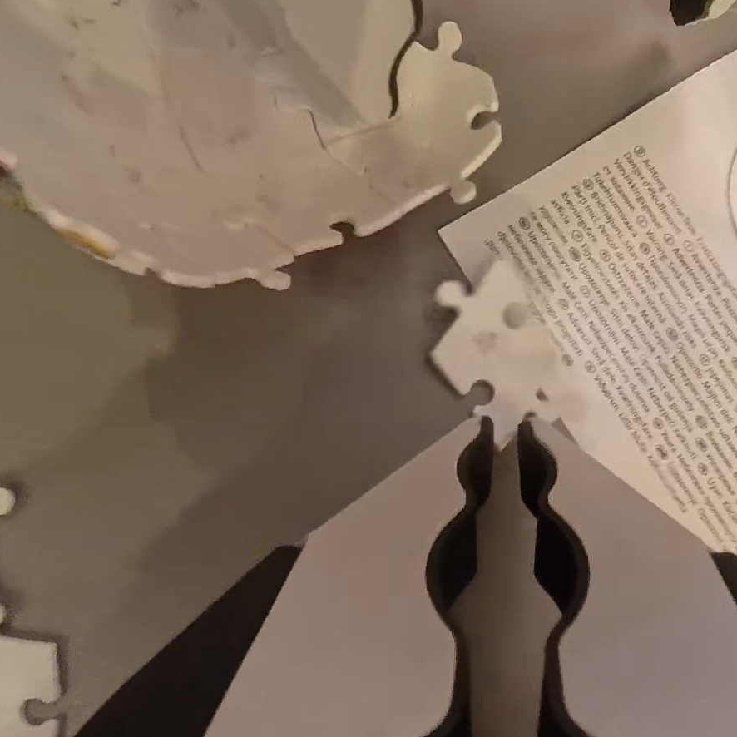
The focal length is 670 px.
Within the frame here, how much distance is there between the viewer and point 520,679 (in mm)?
139

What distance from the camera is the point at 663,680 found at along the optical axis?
65 millimetres

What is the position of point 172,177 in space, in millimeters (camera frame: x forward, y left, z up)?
(140, 33, 32)

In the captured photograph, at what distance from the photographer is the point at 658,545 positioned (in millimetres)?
87

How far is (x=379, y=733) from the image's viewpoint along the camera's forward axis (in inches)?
2.55

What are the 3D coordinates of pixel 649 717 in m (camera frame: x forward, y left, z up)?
(0.061, -0.030, -0.037)

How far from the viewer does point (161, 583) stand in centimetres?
14.9

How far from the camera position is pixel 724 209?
0.163 metres

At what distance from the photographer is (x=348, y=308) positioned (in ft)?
0.530

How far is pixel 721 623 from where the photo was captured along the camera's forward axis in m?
0.072

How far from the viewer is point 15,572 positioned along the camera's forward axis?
0.151m
